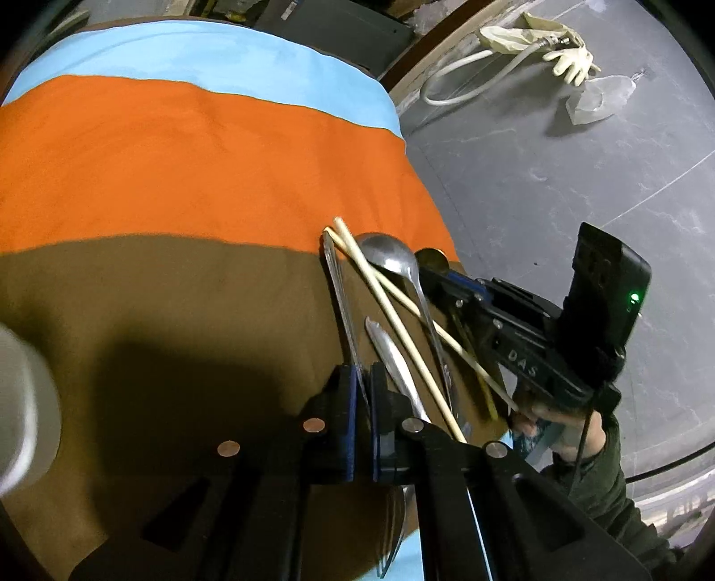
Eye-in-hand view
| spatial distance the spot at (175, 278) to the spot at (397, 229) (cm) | 16 |
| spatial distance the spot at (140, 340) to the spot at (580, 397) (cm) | 22 |
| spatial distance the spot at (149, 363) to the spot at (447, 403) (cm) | 16 |
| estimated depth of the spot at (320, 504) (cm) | 9 |
